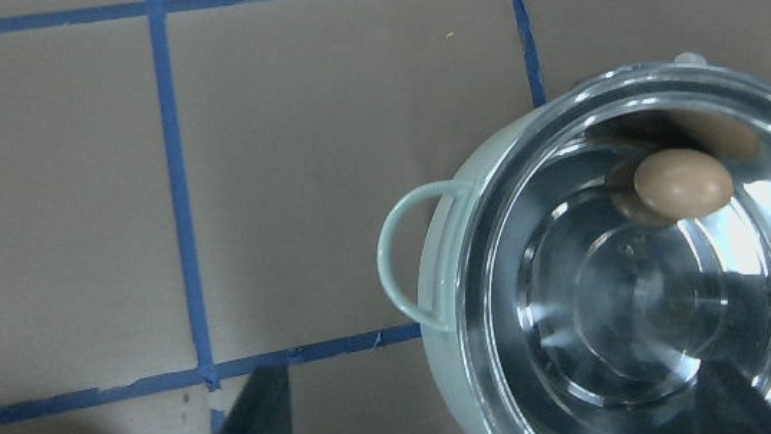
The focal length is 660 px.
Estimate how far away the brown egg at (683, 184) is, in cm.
40.4
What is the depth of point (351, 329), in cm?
42.3
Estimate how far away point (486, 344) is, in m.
0.305
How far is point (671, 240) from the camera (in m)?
0.435
